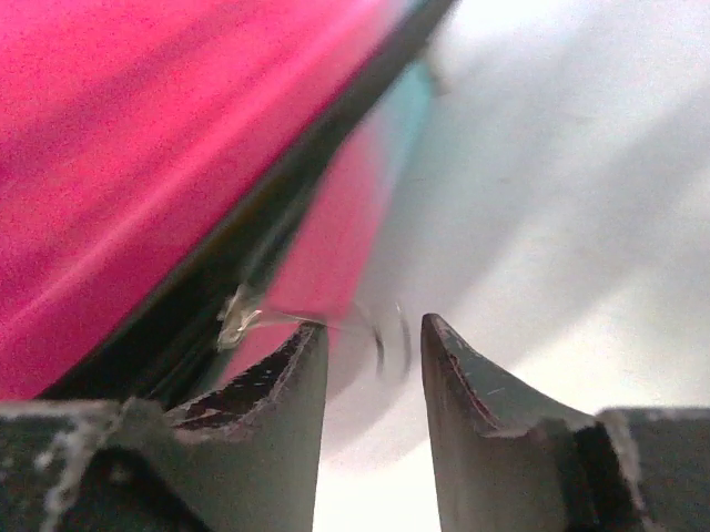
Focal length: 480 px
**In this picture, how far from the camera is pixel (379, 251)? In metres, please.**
The camera is 0.326m from pixel (379, 251).

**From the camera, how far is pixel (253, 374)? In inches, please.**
It's about 3.8in away.

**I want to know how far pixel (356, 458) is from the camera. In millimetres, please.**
The camera is 264mm from pixel (356, 458).

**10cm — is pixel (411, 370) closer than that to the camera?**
No

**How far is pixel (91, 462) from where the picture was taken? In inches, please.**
Roughly 1.4in.

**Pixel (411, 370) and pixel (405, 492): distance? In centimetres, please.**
Around 6.5cm, point to point.

